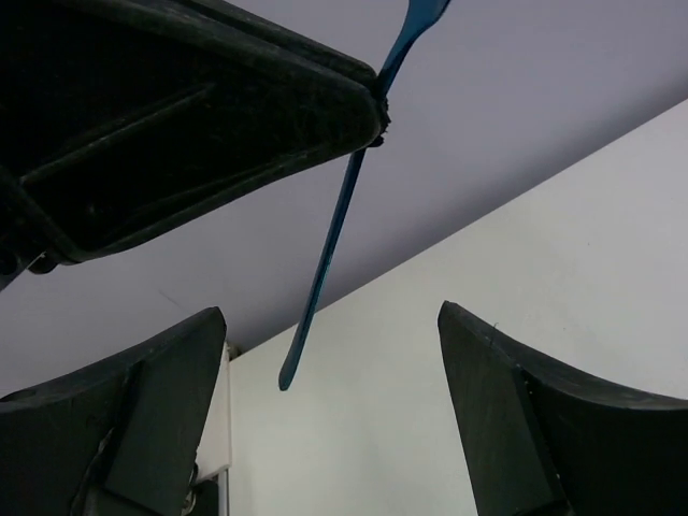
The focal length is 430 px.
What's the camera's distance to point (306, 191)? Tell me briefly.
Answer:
Around 48.2 cm.
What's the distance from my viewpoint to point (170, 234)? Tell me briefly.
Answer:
About 47.6 cm from the camera.
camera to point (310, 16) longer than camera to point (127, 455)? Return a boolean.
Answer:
True
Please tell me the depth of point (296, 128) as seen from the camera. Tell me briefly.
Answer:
Roughly 9.9 cm from the viewpoint.
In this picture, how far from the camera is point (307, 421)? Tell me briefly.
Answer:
43.8 cm from the camera.
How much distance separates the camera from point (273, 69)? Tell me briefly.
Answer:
Roughly 9.1 cm from the viewpoint.
